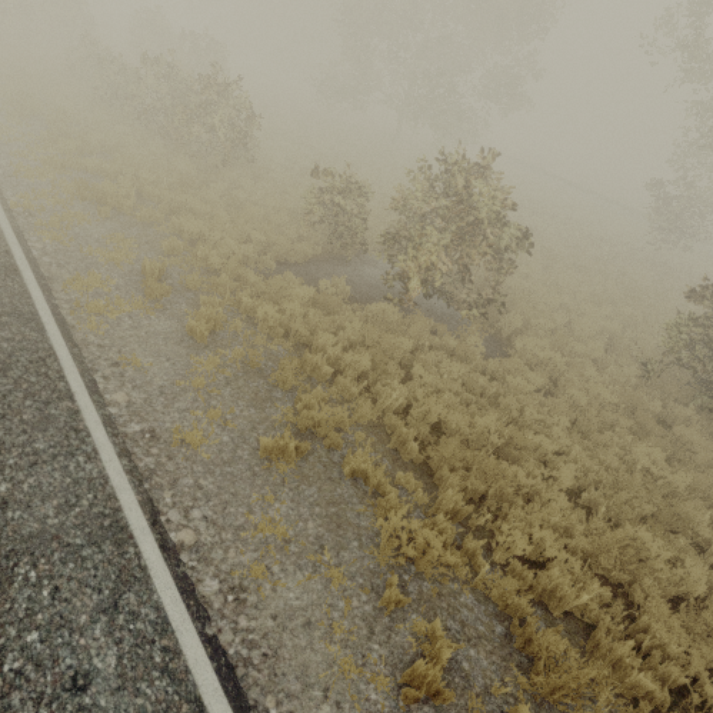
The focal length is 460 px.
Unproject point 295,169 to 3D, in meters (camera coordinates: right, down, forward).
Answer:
(-2.53, -7.54, 18.35)

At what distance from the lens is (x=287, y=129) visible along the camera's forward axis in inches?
959

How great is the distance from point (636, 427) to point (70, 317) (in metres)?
10.8

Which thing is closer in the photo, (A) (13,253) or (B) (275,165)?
(A) (13,253)

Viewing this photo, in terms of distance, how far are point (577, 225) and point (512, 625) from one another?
2509 cm

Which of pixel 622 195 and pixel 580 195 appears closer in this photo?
pixel 580 195

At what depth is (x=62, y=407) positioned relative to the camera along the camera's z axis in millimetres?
5436

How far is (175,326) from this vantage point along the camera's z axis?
7813 mm

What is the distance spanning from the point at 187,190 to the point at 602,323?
1274cm

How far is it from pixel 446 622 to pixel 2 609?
420cm

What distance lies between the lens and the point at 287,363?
7211 mm

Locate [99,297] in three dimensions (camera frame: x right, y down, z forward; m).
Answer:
(-4.55, -1.03, 7.80)

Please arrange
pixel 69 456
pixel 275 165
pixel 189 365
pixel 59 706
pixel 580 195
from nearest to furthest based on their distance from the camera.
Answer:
pixel 59 706, pixel 69 456, pixel 189 365, pixel 275 165, pixel 580 195

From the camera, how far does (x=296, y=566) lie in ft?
16.2

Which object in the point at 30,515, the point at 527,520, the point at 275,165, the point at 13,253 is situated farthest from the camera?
the point at 275,165

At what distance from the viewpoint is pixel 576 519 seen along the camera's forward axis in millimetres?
6707

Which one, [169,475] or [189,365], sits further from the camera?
[189,365]

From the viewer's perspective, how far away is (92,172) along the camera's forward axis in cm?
1234

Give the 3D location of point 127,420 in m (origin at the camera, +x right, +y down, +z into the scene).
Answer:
(-2.99, 0.84, 5.79)

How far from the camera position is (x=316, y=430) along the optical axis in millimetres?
6600

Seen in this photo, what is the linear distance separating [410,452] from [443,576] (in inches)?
76.2
